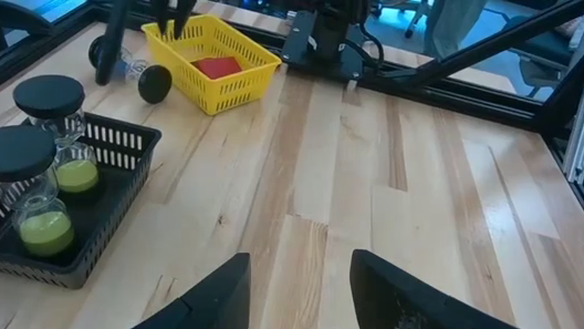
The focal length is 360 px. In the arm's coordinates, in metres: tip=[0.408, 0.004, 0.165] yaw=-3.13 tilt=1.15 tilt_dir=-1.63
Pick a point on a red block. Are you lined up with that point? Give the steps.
Red block: pixel (217, 68)
Where the gripper would land if lowered straight down: below the picture
Offset right in the picture: about -0.063 m
Offset up in the picture: about 0.392 m
Picture right, in the arm's axes = (cos(yaw), sin(yaw)) = (cos(-3.13), sin(-3.13)) = (-1.000, -0.012)
Picture up, in the arm's axes = (-sin(yaw), cos(yaw)) = (0.012, -1.000)
Move = offset right * picture right + offset up * picture up = -0.063 * (-1.000, -0.012) + 0.392 * (0.012, -1.000) = (0.068, -0.391) m
New position = tip + move = (0.408, 0.004) + (0.068, -0.391) = (0.476, -0.387) m
Length of the move = sqrt(0.068^2 + (-0.391)^2) = 0.397 m
Lined up (within 0.02 m)? 0.397 >= 0.02, so no
